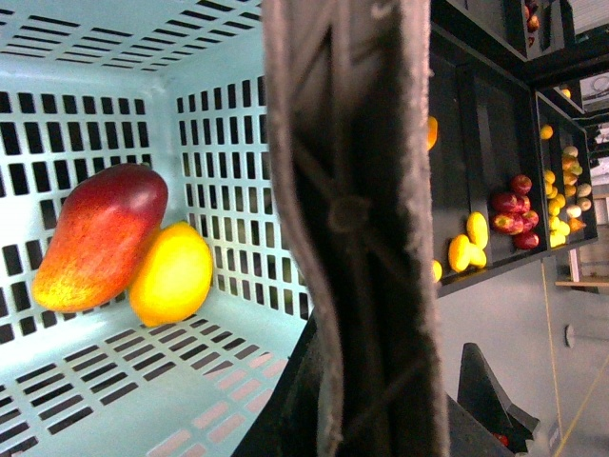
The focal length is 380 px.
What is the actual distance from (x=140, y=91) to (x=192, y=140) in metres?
0.058

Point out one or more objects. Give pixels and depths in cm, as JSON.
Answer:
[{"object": "glossy yellow lemon", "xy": [170, 274], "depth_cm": 29.7}, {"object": "mango", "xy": [100, 239], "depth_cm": 24.1}]

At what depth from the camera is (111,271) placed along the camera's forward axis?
0.255 meters

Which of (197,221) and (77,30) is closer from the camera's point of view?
(77,30)

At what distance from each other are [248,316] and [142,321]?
92 mm

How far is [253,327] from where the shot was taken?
0.306m

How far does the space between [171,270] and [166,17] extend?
0.577ft

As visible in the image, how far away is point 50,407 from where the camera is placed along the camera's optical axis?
23.7 cm

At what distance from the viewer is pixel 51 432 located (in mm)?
219

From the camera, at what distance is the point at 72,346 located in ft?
0.952

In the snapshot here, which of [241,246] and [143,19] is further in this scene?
[241,246]

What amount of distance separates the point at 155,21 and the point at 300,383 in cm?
21.9

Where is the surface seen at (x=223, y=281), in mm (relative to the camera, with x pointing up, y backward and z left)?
(-43, -341, 73)

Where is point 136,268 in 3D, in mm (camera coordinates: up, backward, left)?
(-27, -281, 125)

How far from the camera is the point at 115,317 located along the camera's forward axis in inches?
12.26

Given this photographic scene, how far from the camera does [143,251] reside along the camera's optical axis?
0.907 feet

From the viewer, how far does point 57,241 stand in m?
0.241
